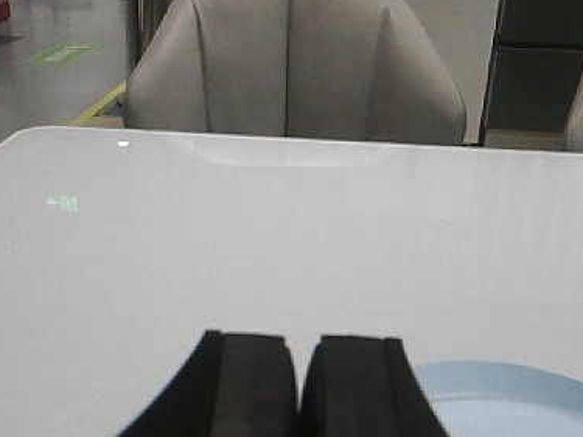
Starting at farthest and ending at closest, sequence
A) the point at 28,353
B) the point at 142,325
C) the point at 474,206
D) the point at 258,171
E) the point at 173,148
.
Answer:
the point at 173,148 → the point at 258,171 → the point at 474,206 → the point at 142,325 → the point at 28,353

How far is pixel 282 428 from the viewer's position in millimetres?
90

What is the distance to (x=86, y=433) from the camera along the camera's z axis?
0.40 meters

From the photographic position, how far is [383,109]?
1.13 meters

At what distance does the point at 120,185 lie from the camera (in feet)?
2.45

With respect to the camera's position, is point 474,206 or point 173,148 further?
point 173,148

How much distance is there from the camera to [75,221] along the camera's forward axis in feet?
2.18

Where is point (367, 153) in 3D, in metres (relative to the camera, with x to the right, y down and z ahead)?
(0.089, -0.076, 0.886)

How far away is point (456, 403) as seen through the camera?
1.432ft

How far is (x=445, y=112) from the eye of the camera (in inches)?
42.20

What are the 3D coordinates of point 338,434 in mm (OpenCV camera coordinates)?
(5, 25, 88)

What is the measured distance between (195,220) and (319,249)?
0.12 m

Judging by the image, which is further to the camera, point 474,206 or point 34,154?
point 34,154

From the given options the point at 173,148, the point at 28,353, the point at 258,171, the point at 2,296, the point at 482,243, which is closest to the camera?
the point at 28,353

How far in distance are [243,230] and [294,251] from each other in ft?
0.20

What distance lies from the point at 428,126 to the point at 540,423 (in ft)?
2.33

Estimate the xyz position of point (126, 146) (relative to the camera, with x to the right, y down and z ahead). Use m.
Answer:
(-0.186, -0.081, 0.863)

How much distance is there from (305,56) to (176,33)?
0.20 metres

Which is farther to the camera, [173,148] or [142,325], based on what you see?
[173,148]

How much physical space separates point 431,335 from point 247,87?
714mm

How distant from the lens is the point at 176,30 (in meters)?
1.11

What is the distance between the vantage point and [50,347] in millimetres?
477

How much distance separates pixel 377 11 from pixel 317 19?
8.9cm
